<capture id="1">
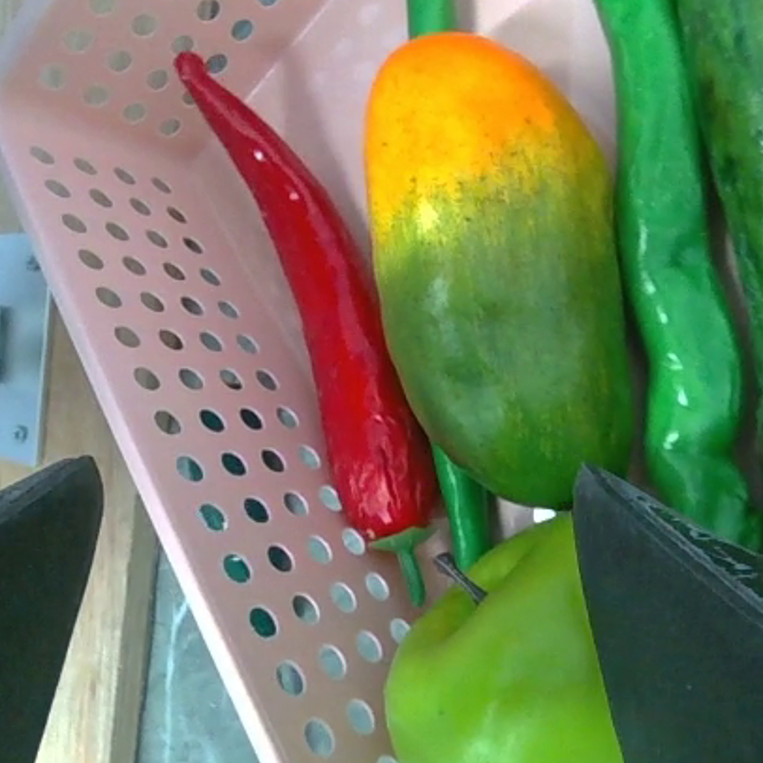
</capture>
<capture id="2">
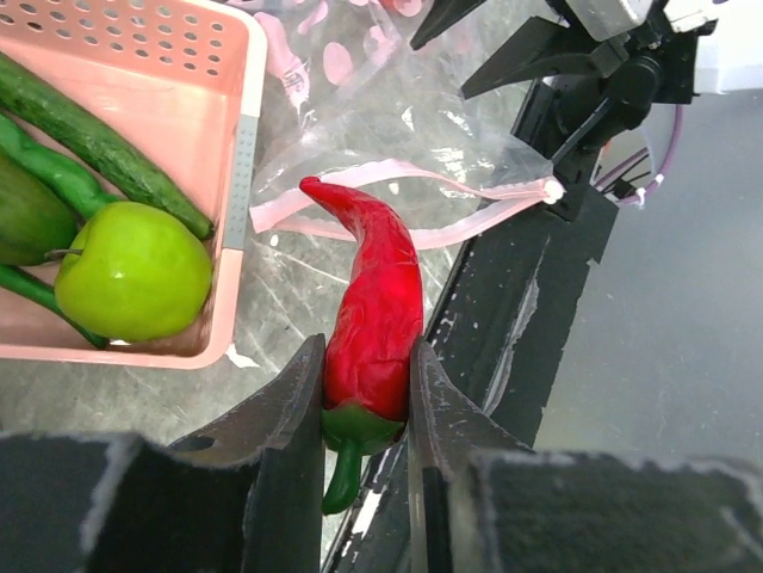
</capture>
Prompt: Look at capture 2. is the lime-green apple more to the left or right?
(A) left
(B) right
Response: (A) left

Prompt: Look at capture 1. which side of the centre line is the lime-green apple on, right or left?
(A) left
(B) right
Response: (B) right

